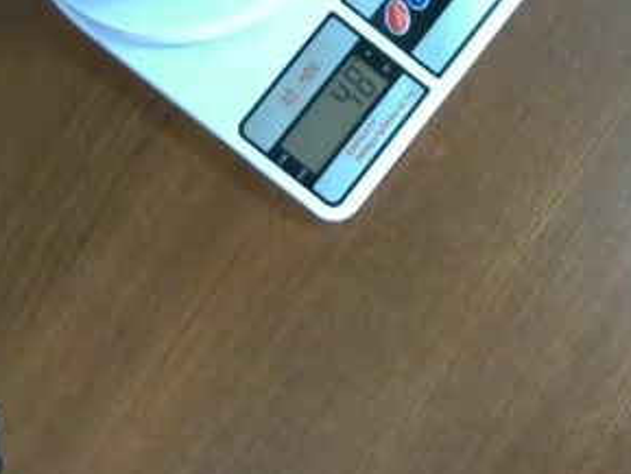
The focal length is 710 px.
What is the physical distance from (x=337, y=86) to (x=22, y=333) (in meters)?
0.184

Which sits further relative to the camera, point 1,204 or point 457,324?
point 1,204

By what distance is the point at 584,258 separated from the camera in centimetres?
31.5

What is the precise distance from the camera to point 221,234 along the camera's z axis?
0.329 metres

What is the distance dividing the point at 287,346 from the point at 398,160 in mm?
98

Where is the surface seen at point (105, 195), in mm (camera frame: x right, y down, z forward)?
(-98, -20, 335)

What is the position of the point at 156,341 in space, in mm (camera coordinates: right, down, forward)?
(-72, 47, 328)

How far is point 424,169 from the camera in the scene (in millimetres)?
323

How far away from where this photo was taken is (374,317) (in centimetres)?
32.1

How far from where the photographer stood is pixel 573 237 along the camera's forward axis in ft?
1.036

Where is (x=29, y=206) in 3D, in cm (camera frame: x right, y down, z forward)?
(-13.4, -1.5, 33.7)

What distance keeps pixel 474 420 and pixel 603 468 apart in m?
0.059

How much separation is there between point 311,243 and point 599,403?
5.73 inches

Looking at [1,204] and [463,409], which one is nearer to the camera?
[463,409]

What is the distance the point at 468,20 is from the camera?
30.9 cm

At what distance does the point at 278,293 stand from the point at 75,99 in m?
0.135

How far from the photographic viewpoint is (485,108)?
322 mm

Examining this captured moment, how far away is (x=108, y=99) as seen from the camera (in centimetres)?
33.8

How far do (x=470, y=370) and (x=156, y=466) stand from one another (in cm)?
14.7

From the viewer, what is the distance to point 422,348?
12.53 inches

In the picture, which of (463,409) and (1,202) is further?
(1,202)
